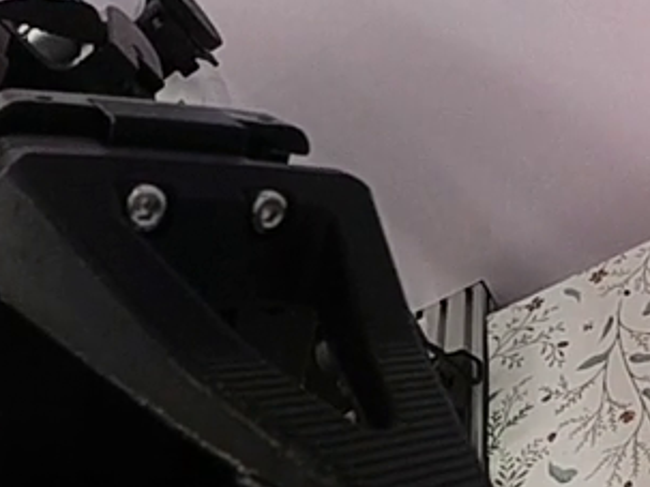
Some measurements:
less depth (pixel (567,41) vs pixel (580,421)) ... Pixel (580,421)
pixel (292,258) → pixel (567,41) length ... 56.7cm
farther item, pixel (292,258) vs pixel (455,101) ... Pixel (455,101)
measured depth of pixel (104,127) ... 12.5cm
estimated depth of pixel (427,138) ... 67.8cm
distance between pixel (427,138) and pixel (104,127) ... 57.4cm
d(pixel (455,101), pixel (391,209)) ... 12.6cm
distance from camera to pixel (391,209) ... 71.7cm
